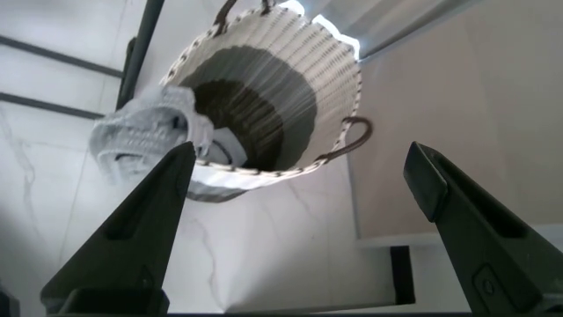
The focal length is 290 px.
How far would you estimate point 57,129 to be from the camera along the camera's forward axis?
2.282 feet

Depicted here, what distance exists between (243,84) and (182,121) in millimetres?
472

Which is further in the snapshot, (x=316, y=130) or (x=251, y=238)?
(x=251, y=238)

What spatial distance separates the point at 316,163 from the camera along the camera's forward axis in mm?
519

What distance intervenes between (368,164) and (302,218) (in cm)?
37.7

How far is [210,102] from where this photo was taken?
883mm

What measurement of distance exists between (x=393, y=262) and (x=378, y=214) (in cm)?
28.1

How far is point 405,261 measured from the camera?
1180 mm

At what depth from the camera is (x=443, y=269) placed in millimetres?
1039

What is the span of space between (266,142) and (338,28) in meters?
0.82

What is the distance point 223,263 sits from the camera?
843mm

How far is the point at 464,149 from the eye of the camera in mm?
914

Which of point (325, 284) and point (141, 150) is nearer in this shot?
point (141, 150)

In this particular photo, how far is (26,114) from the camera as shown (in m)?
0.67

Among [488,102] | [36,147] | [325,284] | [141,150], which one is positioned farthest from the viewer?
[325,284]

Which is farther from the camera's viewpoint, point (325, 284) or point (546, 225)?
point (325, 284)

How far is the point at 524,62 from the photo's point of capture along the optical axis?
0.83 meters

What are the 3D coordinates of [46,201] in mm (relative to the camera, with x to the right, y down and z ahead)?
(-539, 98, 650)

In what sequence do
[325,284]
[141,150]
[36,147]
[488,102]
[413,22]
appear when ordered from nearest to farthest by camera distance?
1. [141,150]
2. [36,147]
3. [488,102]
4. [325,284]
5. [413,22]

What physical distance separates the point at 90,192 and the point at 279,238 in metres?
0.57

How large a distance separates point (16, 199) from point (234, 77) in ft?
1.93

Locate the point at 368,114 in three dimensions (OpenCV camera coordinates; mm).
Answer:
(383, -190, 1232)

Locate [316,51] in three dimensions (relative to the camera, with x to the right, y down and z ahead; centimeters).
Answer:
(9.4, -27.4, 72.8)
